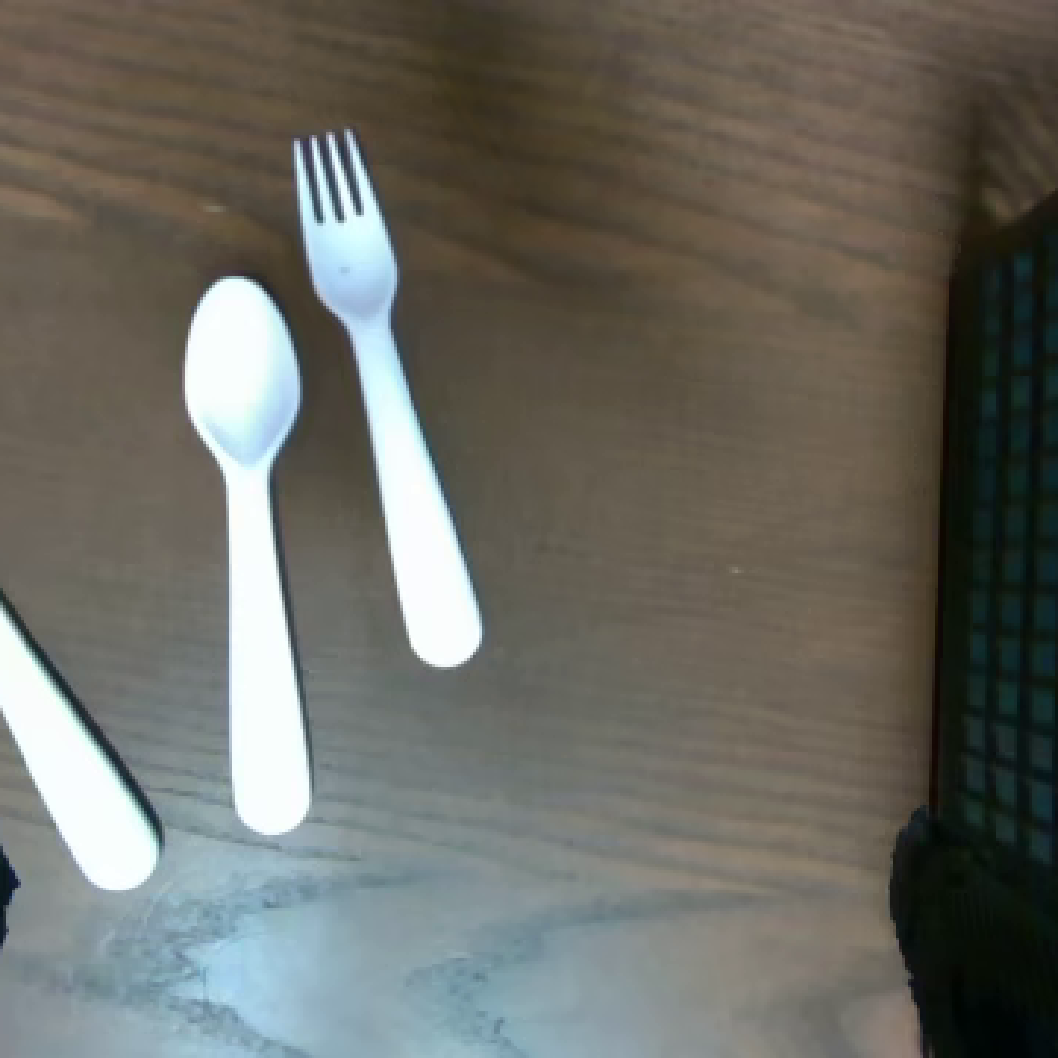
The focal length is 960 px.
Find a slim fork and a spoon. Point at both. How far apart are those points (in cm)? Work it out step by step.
Slim fork: pixel (345, 224), depth ≈ 28.6 cm
Spoon: pixel (239, 354), depth ≈ 27.8 cm
Difference across the image ≈ 5.0 cm
Depth difference = 28.6 − 27.8 = 0.8 cm
Straight-line distance = √(difference across the image² + depth difference²) = √(5.0² + 0.8²) = 5.1 cm
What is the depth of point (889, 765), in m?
0.297
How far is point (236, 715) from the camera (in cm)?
28.0
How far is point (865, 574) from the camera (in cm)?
29.9
